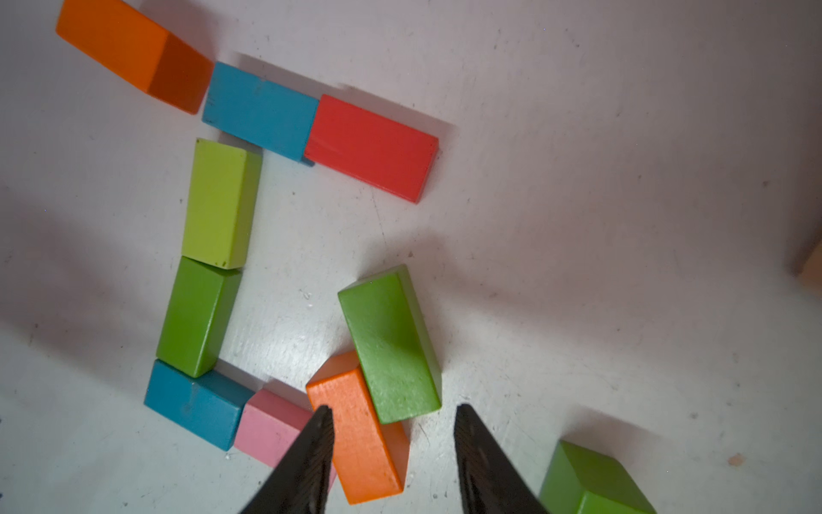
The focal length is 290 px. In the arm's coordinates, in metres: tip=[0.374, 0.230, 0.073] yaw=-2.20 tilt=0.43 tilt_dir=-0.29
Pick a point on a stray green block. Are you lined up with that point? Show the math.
Stray green block: pixel (387, 342)
Going straight down, the gripper lands at: (409, 375)
Error right in the image ≈ -0.010 m
Error up in the image ≈ 0.012 m
Image right, in the arm's axes = (cos(yaw), sin(yaw)) = (cos(-2.20), sin(-2.20)) = (-0.589, -0.808)
Image up, in the arm's axes = (-sin(yaw), cos(yaw)) = (0.808, -0.589)
Move = error right × image right + error up × image up = -0.010 × (-0.589, -0.808) + 0.012 × (0.808, -0.589) = (0.016, 0.001) m
New position = tip + move = (0.374, 0.230) + (0.016, 0.001) = (0.390, 0.231) m
Length of the move = √(0.016² + 0.001²) = 0.016 m
Lined up (within 0.02 m)? 0.016 < 0.02, so yes
